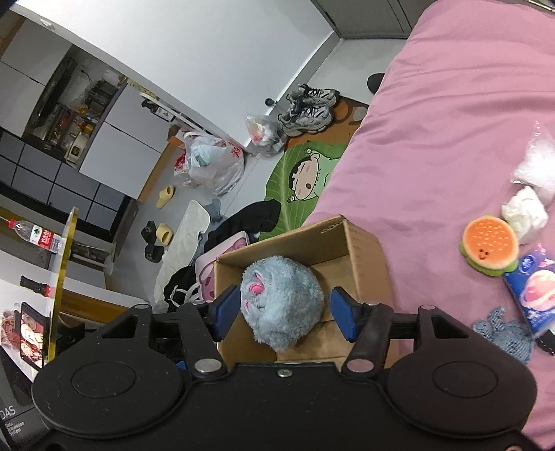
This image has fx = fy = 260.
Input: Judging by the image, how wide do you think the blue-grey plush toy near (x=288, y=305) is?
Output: Approximately 8.5 centimeters.
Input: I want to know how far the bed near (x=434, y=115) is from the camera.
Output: Approximately 25.4 centimeters.
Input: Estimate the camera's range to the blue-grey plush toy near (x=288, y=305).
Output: Approximately 23.3 centimeters.
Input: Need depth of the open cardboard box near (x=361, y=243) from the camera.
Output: Approximately 20.6 centimeters.
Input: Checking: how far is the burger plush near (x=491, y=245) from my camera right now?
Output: Approximately 16.7 centimeters.
